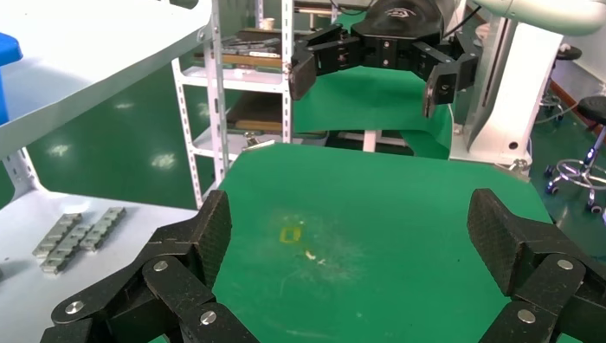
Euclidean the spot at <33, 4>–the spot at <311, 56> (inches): 17.8
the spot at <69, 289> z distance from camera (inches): 25.9
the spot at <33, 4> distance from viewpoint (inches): 20.9
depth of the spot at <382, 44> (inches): 12.8
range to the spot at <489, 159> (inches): 94.6
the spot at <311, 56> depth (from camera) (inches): 12.5
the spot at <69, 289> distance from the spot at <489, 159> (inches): 94.5
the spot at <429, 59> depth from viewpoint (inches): 11.6
